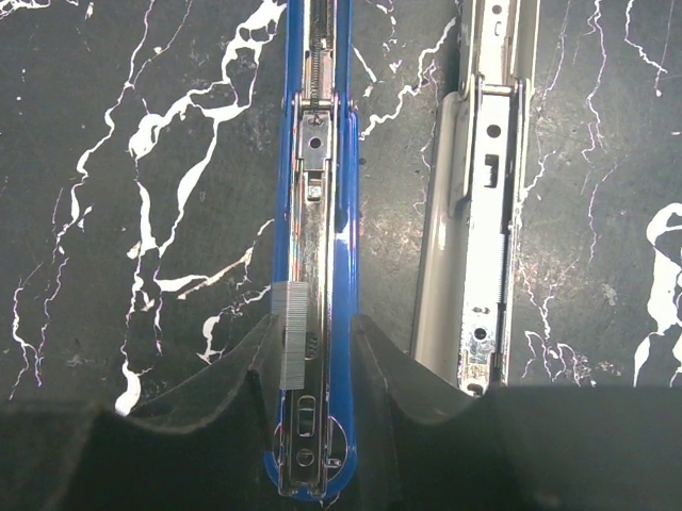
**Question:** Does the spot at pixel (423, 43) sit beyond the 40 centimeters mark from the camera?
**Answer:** nope

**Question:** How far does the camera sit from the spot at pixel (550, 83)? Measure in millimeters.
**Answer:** 192 millimeters

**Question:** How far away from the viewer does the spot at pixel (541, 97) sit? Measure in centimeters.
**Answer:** 19.2 centimeters

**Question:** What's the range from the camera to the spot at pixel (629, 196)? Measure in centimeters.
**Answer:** 18.7 centimeters

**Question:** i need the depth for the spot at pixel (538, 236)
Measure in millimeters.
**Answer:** 187 millimeters

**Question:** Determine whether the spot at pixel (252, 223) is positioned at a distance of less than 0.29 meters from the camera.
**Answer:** yep

